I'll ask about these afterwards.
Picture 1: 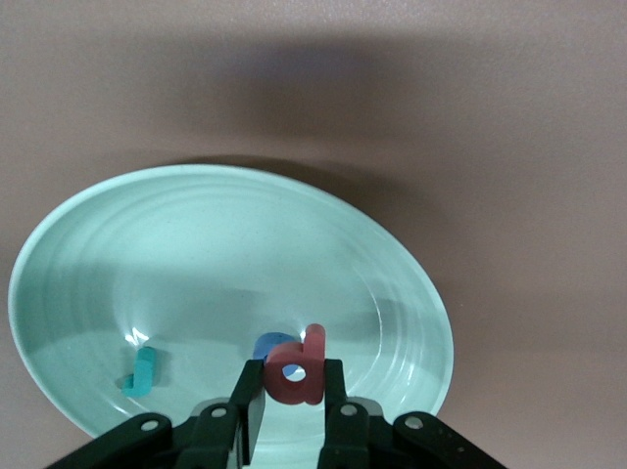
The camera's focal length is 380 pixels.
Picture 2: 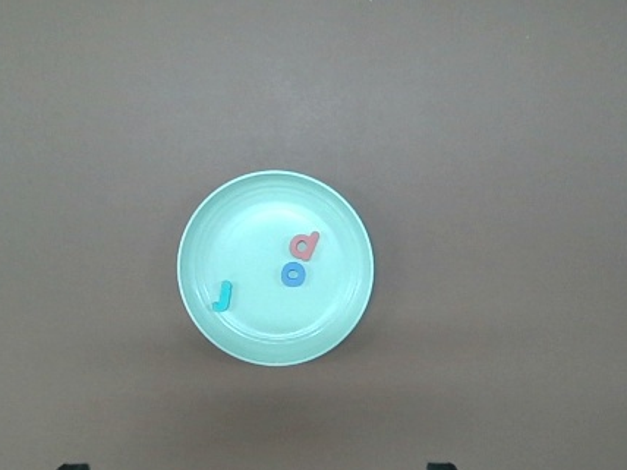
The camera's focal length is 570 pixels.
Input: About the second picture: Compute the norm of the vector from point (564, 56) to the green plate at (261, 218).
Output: 13.7 inches
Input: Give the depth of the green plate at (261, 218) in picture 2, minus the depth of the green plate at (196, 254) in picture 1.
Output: 16.4 inches
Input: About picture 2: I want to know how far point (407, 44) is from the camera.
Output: 22.9 inches
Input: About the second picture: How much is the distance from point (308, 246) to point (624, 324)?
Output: 13.5 inches
